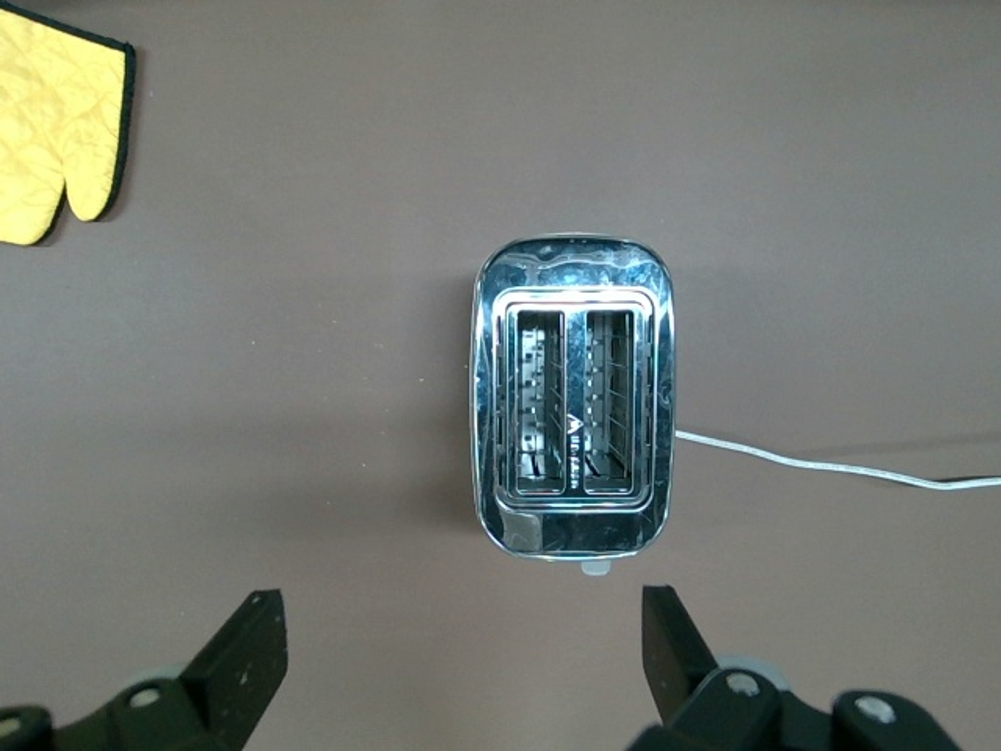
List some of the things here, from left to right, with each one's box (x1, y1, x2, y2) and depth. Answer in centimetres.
- yellow oven mitt: [0, 2, 135, 246]; 60.2 cm
- silver toaster: [469, 235, 676, 573]; 45.4 cm

